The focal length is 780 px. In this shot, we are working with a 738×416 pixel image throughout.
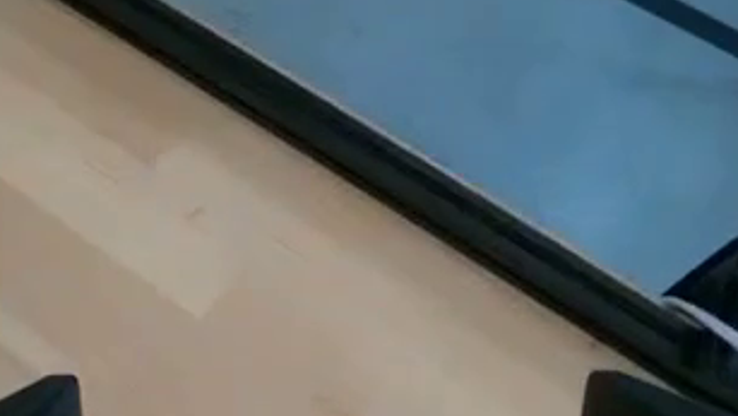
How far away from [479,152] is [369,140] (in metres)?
1.110

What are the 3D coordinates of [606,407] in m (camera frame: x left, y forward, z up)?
(-0.030, 0.104, -0.026)

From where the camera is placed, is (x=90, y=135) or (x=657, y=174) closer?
(x=90, y=135)

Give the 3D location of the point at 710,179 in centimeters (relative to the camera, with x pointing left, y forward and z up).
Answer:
(-62.7, 155.2, 4.9)

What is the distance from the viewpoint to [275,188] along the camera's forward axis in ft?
1.236

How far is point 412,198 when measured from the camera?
37.6 centimetres

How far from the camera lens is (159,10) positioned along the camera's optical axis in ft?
1.305

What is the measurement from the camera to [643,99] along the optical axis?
5.307 feet

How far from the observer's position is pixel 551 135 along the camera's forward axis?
1.528 m

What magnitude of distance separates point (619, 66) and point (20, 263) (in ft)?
4.903

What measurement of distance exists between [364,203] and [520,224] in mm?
73

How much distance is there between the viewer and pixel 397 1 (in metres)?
1.616

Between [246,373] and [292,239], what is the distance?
0.069 meters

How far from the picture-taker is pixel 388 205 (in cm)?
38.4

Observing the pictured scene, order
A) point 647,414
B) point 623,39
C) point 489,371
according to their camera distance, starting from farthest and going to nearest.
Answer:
point 623,39, point 489,371, point 647,414

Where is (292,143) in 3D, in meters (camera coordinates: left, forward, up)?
(0.039, 0.390, 0.031)

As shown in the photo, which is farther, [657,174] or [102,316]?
[657,174]

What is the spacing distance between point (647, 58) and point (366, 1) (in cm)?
57.6

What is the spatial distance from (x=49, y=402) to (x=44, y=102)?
322 mm

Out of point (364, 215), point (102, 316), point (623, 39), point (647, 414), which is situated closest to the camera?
point (647, 414)

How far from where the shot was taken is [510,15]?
1.663m

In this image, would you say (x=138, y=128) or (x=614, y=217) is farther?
(x=614, y=217)

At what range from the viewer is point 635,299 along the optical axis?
0.363m
